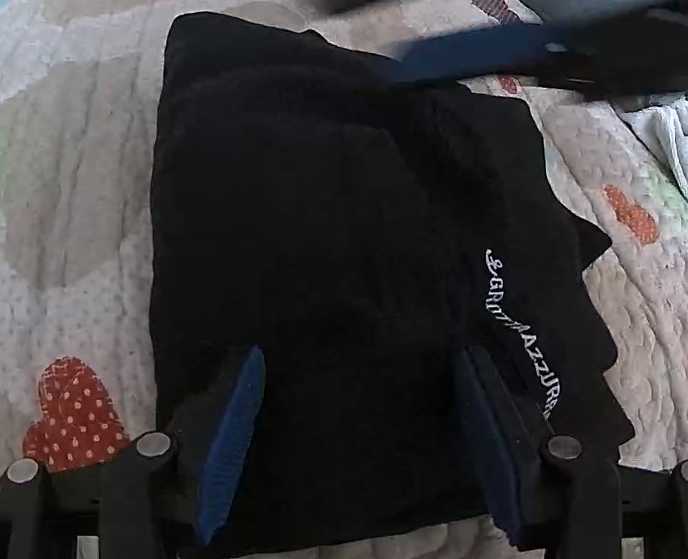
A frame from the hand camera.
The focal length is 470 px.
Q1. how much behind the spot at (208, 235) is the spot at (380, 36)
A1. 6.4 inches

Q2. From where this photo was taken, how far away is the spot at (125, 320)?
A2. 5.8 inches

Q3. Estimate the real-world distance between the spot at (302, 287) and the spot at (470, 10).
A3. 14.9 inches

Q4. Out of the spot at (302, 518) and the spot at (283, 59), which one is the farther away?
A4. the spot at (283, 59)

Q5. How far off is the spot at (470, 10) from whoever took this picture?
A5. 14.8 inches

Q6. How far from the camera would you say the spot at (302, 287) is?
A6. 5.2 inches

